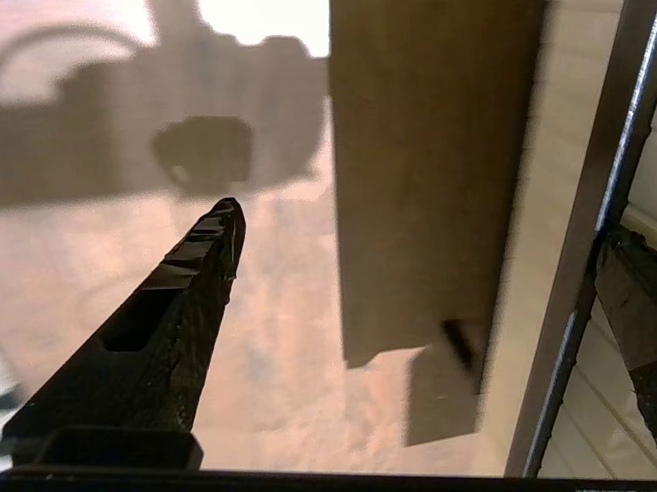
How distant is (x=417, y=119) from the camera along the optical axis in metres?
0.375

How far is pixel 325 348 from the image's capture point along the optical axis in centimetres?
50.0

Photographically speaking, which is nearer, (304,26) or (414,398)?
(304,26)

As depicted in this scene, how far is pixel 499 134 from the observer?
38.9cm

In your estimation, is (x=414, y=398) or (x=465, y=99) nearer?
(x=465, y=99)

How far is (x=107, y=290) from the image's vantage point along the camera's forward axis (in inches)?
16.70

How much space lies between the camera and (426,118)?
37.5 centimetres

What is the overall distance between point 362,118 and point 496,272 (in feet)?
0.775

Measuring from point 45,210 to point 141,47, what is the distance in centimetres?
15.4

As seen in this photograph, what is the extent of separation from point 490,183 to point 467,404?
1.079 feet

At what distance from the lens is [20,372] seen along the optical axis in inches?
17.13

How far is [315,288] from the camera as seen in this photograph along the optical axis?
1.491 ft

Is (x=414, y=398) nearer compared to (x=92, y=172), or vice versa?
(x=92, y=172)

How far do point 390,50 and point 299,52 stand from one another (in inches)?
2.81

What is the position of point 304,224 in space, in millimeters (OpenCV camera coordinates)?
(-21, -20, 415)

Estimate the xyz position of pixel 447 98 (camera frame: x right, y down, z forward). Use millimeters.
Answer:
(102, -127, 367)

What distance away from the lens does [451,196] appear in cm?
41.6

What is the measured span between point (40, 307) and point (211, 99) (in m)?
0.244

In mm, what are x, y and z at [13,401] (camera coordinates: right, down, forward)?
(-294, 147, 441)

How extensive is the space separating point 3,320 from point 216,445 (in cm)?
27.1

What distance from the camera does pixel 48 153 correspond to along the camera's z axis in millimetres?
354
